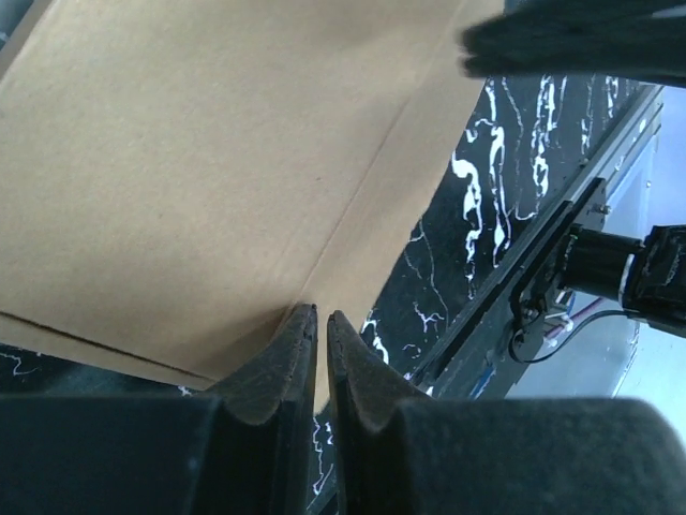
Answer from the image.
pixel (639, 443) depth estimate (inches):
1.3
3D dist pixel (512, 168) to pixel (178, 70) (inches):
12.1
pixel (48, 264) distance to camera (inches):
3.7
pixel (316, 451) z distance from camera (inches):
10.4
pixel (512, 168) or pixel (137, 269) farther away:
pixel (512, 168)
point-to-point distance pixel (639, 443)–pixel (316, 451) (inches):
10.1
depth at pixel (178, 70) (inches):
4.1
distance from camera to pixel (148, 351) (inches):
4.5
